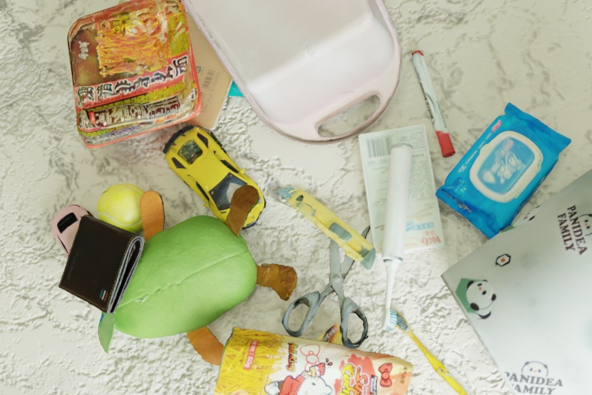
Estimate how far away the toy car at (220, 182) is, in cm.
89.1
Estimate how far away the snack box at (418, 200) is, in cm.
86.1
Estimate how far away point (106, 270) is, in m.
0.824
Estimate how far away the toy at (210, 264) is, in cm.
84.2
